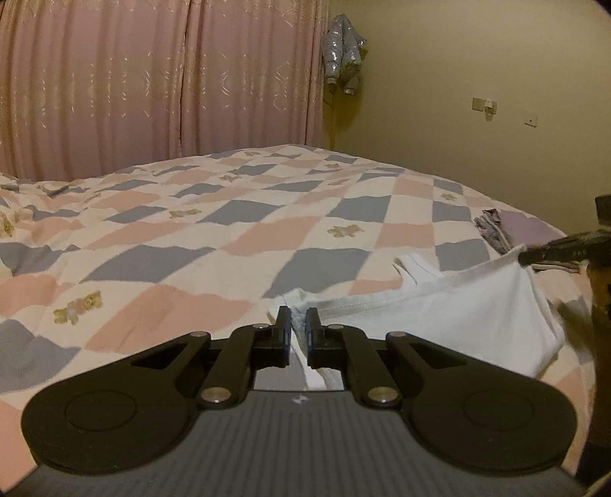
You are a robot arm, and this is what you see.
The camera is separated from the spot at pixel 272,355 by 3.8 in.
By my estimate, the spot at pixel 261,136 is 77.5 in from the camera.
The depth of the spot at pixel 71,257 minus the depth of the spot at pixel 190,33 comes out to -35.9 in.
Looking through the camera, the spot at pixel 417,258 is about 16.4 in away.
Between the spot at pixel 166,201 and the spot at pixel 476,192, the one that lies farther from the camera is the spot at pixel 476,192.
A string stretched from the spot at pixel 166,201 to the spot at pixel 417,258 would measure 23.8 in.
